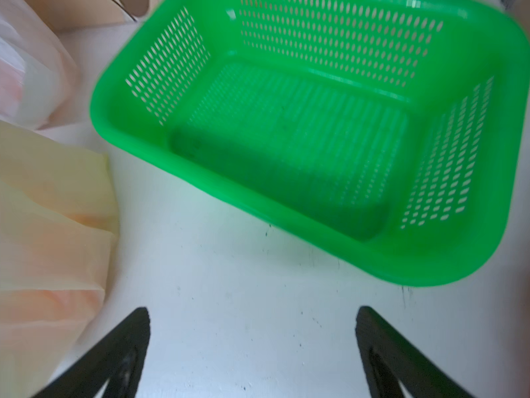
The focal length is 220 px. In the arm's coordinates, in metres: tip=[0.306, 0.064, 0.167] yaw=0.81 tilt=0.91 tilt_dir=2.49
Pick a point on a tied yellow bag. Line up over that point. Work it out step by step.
Tied yellow bag: pixel (23, 217)
Spot straight below the gripper: (270, 313)
Gap right in the picture ≈ -0.192 m
Gap up in the picture ≈ 0.065 m
Picture right, in the arm's axes = (cos(yaw), sin(yaw)) = (cos(0.81), sin(0.81)) = (0.689, 0.724)
Picture up, in the arm's axes = (-sin(yaw), cos(yaw)) = (-0.724, 0.689)
Move = gap right * picture right + gap up * picture up = -0.192 * (0.689, 0.724) + 0.065 * (-0.724, 0.689) = (-0.179, -0.094) m
New position = tip + move = (0.306, 0.064) + (-0.179, -0.094) = (0.127, -0.030) m
Length of the move = sqrt((-0.179)^2 + (-0.094)^2) = 0.202 m
Lined up to begin with (within 0.02 m)? 0.202 >= 0.02, so no
